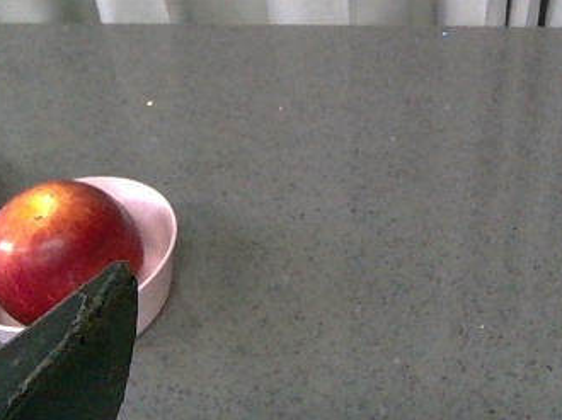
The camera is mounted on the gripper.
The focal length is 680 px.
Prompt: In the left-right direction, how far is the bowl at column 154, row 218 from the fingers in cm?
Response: 13.6 centimetres left.

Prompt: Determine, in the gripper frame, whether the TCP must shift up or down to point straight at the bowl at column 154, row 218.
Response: Down.

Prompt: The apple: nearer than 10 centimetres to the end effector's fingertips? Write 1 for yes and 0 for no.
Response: 0

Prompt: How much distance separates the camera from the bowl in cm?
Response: Approx. 41.3 centimetres.

